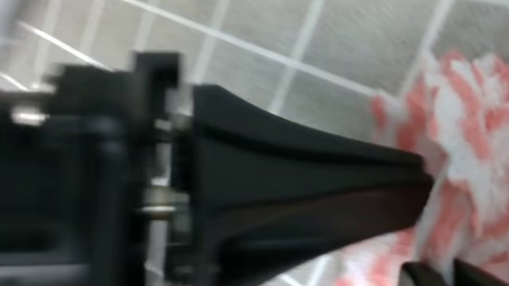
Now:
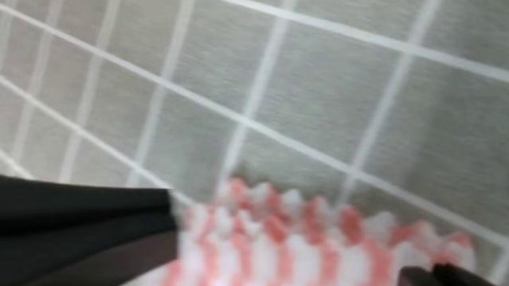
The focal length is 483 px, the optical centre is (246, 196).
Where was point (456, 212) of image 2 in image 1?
out of view
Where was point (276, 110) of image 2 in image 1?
out of view
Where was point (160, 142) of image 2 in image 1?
[322, 30]
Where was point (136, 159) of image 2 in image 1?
[286, 56]
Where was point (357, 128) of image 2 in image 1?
out of view
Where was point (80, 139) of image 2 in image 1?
[210, 44]
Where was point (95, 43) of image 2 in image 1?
out of view
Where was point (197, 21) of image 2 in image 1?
out of view
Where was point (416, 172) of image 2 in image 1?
out of view
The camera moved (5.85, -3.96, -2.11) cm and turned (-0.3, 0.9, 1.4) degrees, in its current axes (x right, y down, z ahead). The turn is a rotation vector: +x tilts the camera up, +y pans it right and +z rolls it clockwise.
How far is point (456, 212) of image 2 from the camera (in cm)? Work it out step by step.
In image 1: out of view, so can't triangulate
Estimated depth ≈ 12.7 cm
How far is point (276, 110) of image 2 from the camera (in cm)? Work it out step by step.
In image 1: out of view, so can't triangulate
Estimated depth ≈ 16.1 cm
